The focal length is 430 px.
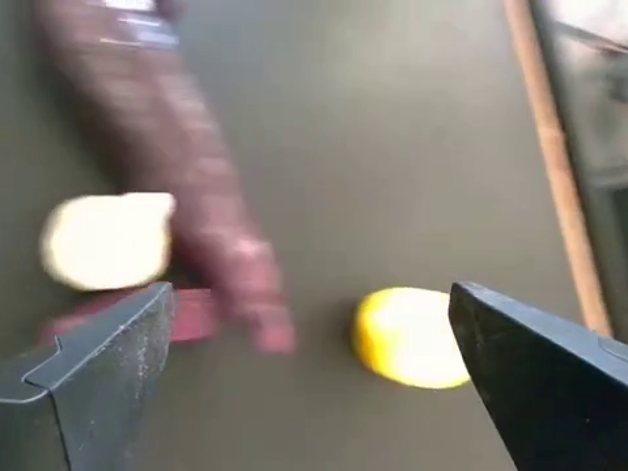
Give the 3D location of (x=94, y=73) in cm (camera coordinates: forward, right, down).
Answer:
(14.0, -7.5, -5.5)

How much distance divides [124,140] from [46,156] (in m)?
0.039

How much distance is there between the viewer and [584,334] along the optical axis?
0.081m

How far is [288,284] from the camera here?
0.704 feet

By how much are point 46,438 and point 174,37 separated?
194 mm

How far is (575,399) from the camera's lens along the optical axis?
0.074 meters

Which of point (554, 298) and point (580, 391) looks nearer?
point (580, 391)

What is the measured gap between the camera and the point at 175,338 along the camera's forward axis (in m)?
0.151

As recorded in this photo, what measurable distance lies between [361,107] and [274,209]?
0.331 ft

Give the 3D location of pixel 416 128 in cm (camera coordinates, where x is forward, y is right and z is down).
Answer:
(30.2, 7.1, -7.4)

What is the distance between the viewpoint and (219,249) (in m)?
0.159

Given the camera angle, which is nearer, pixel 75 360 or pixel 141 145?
pixel 75 360

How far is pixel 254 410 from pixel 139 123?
5.21 inches

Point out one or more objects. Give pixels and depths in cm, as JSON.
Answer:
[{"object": "white garlic bulb", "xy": [107, 242], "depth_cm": 14.2}, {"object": "dark purple eggplant", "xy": [173, 170], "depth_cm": 15.0}]

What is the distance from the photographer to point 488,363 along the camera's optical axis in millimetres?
96

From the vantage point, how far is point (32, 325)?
0.145 metres

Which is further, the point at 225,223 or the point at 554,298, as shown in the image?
the point at 554,298

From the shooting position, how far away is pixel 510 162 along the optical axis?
0.373 metres
